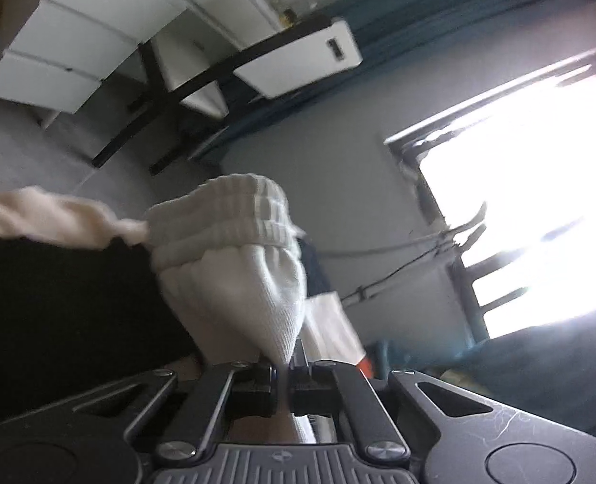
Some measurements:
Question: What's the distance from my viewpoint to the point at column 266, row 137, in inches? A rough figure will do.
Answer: roughly 73in

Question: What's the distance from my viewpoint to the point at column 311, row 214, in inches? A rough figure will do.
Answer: roughly 70in

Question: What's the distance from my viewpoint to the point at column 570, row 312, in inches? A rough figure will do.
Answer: roughly 52in

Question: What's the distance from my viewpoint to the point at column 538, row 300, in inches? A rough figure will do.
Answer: roughly 61in

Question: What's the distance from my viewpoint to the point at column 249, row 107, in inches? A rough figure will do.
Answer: roughly 54in

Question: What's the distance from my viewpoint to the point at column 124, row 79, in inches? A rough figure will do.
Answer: roughly 58in

